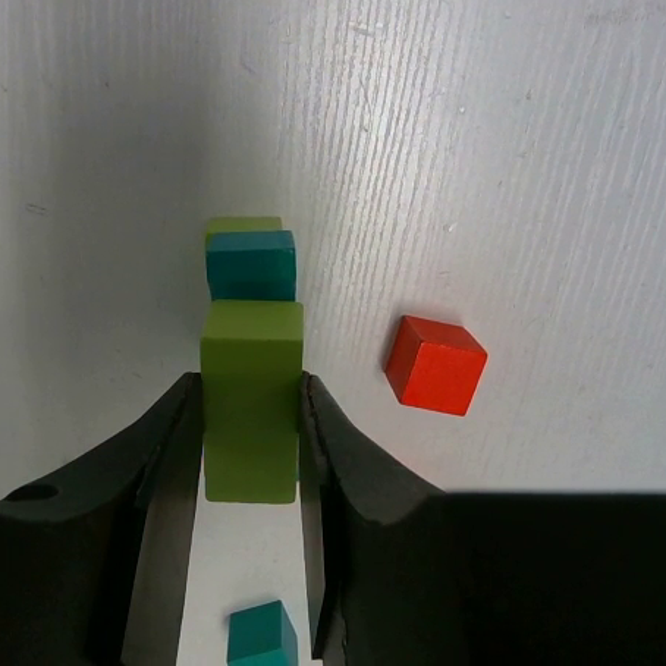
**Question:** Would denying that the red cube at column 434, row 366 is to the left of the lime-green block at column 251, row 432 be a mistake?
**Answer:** no

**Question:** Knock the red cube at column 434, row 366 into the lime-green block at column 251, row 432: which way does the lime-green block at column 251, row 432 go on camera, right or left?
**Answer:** left

